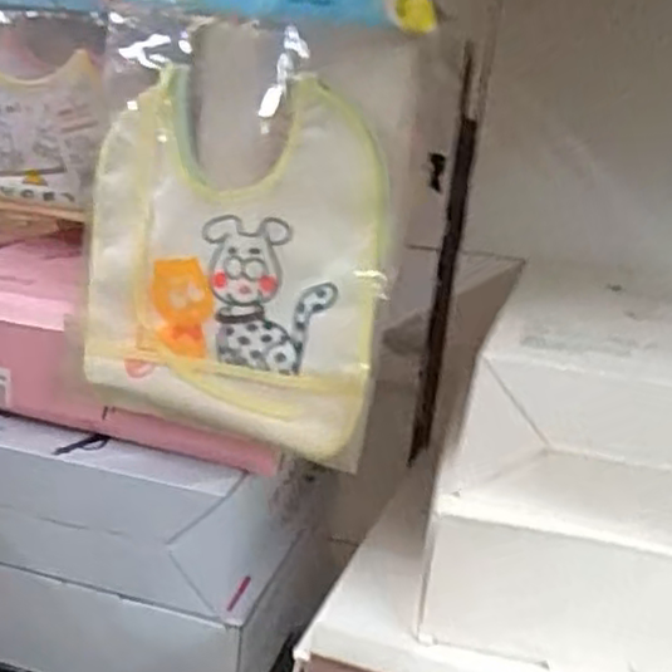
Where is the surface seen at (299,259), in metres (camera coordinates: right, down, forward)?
(-0.023, -0.046, 0.541)

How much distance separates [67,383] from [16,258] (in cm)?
16.0

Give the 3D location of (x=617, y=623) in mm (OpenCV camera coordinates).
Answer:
(157, 161, 488)

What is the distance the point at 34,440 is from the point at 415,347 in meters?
0.324

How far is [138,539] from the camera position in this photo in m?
0.588

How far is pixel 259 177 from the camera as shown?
1.791 feet

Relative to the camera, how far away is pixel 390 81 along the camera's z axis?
545 mm

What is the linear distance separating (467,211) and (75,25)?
0.344 m

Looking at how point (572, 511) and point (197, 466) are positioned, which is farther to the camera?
point (197, 466)

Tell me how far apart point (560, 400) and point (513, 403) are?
24 mm

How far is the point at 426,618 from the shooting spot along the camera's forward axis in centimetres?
51.1

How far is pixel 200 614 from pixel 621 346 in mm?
331

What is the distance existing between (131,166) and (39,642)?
37.1 centimetres

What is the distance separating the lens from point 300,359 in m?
0.540

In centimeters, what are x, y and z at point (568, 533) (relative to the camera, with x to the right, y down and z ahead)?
(12.8, 11.0, 48.5)

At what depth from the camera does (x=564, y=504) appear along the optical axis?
0.484 m

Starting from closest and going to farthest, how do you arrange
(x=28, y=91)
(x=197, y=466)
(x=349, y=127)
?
(x=349, y=127) < (x=197, y=466) < (x=28, y=91)

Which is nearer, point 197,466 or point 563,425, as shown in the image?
point 563,425

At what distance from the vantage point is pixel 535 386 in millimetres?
473

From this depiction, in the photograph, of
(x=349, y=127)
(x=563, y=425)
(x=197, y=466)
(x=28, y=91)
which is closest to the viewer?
(x=563, y=425)

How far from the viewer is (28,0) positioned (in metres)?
0.647

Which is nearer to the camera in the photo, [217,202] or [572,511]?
[572,511]

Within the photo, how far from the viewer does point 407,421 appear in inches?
30.56
